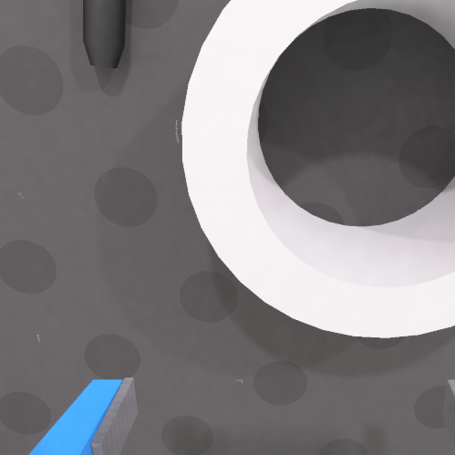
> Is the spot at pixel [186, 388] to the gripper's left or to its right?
It's left for the spot at pixel [186, 388].
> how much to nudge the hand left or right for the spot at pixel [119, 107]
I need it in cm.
Something like 5.9 centimetres to the left.
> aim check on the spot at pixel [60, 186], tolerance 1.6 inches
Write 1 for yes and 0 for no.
0
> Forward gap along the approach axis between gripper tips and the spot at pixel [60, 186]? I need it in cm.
7.7 centimetres or so.
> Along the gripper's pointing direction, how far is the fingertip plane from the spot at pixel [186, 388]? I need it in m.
0.077 metres more.
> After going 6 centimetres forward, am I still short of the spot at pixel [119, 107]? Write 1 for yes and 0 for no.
1
